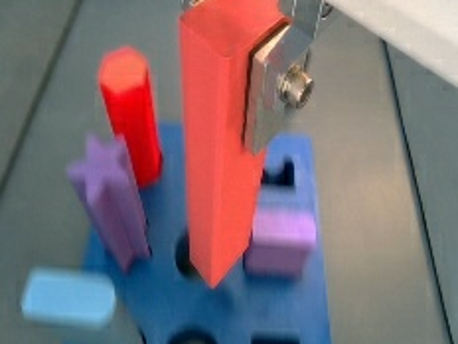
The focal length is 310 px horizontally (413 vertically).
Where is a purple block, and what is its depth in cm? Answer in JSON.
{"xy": [103, 180], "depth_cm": 21.0}
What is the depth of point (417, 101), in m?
0.432
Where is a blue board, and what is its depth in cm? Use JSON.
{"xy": [243, 315], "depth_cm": 27.4}
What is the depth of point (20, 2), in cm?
44.1
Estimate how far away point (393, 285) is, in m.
0.340
